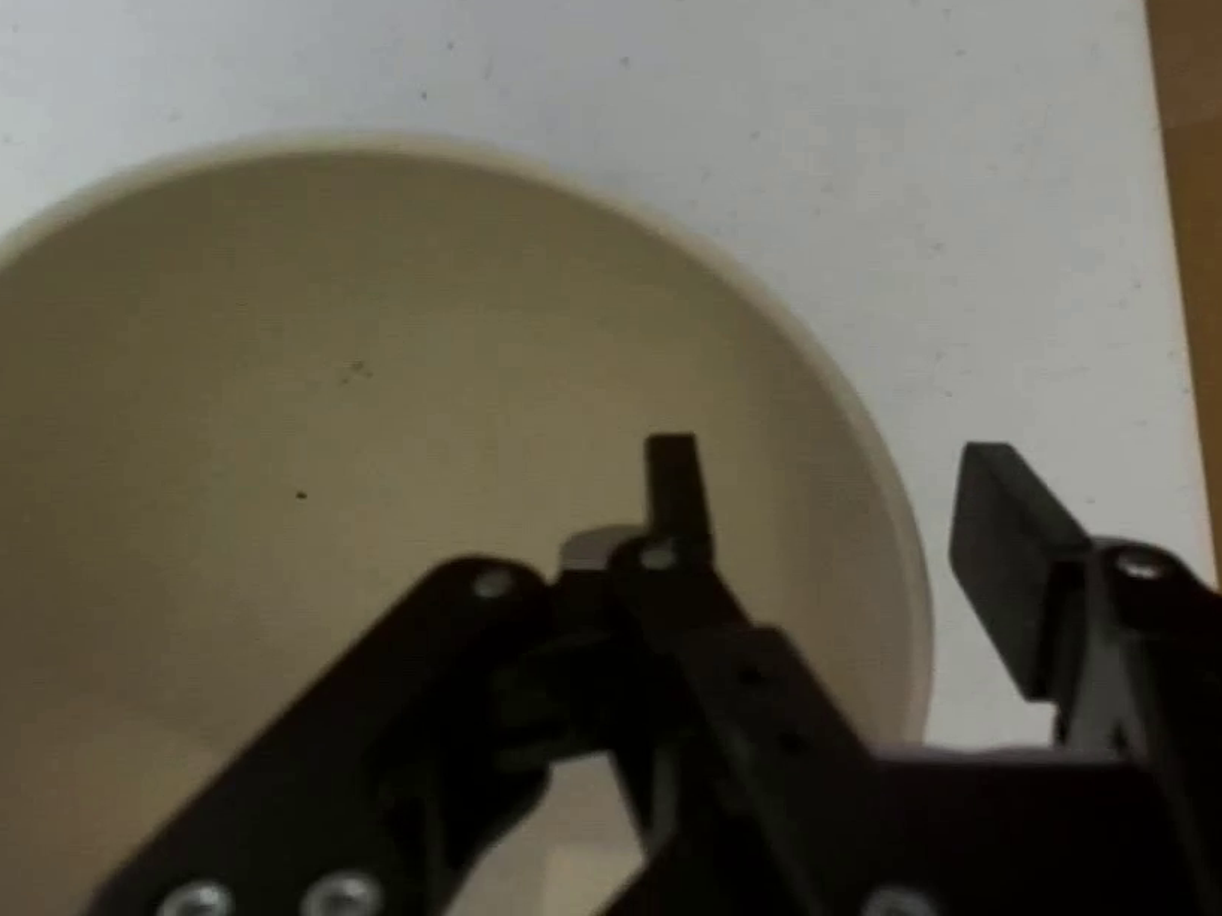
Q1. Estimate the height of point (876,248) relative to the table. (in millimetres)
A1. It's 0 mm up.

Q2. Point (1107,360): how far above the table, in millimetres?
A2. Its height is 0 mm.

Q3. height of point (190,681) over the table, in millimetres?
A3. Its height is 21 mm.

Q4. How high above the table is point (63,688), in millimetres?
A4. Its height is 36 mm.

